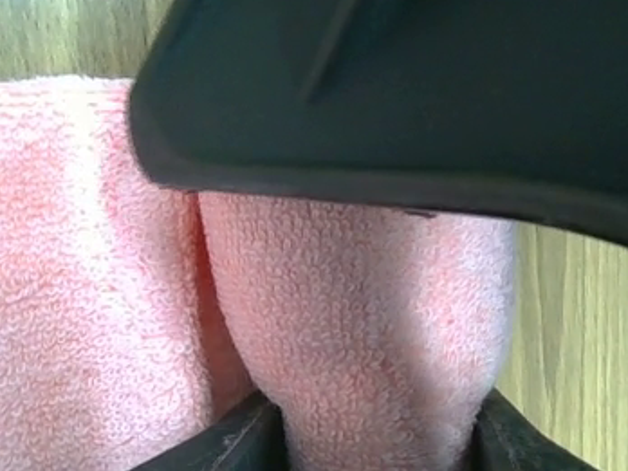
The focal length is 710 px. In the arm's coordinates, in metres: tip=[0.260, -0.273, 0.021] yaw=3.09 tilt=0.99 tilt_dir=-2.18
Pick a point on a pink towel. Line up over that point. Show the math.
Pink towel: at (38, 314)
Spot straight below the gripper: (374, 392)
Offset right in the picture ~ -0.062 m
Offset up in the picture ~ 0.020 m
Picture right, in the arm's axes = (cos(yaw), sin(yaw)) = (cos(3.09), sin(3.09)) = (-0.999, 0.052)
Picture up, in the arm's axes = (-sin(yaw), cos(yaw)) = (-0.052, -0.999)
Move = offset right * picture right + offset up * picture up = -0.062 * (-0.999, 0.052) + 0.020 * (-0.052, -0.999) = (0.061, -0.023) m
Target = tip + move = (0.260, -0.273) + (0.061, -0.023) = (0.321, -0.296) m
Distance to move = sqrt(0.061**2 + (-0.023)**2) = 0.065 m
Lined up already (within 0.02 m)? 0.065 >= 0.02, so no
